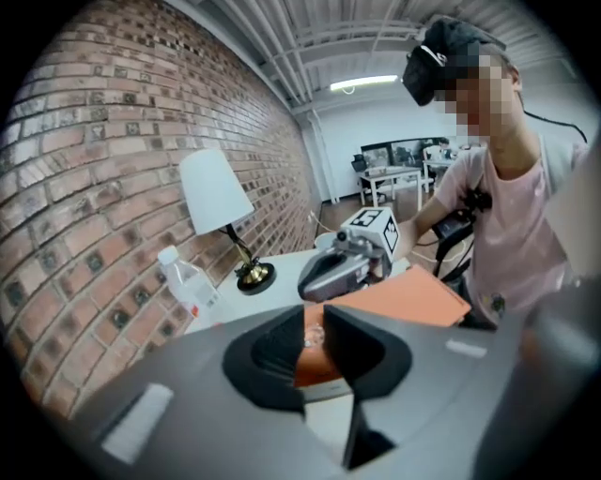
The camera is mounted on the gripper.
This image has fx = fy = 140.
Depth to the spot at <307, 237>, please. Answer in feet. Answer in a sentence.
Its depth is about 5 feet.
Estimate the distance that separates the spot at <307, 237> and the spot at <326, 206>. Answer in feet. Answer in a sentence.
I get 5 feet.
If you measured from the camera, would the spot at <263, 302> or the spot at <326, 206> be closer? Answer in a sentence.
It looks like the spot at <263, 302> is nearer.
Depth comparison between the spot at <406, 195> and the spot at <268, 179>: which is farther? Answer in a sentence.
The spot at <406, 195> sits farther back.
